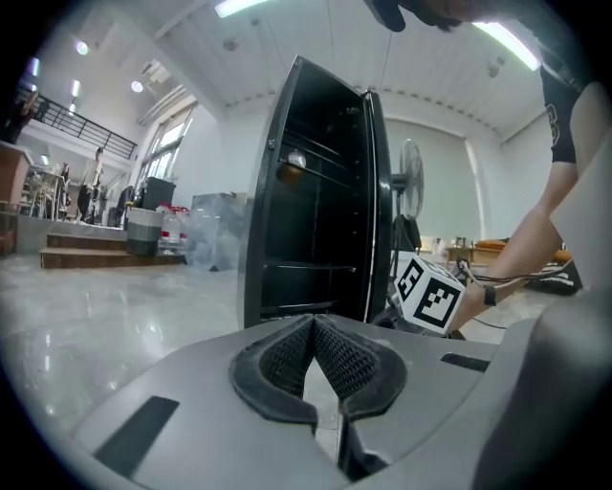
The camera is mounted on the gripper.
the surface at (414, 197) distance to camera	120.7 cm.
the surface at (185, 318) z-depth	41.8 cm.
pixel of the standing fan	(408, 182)
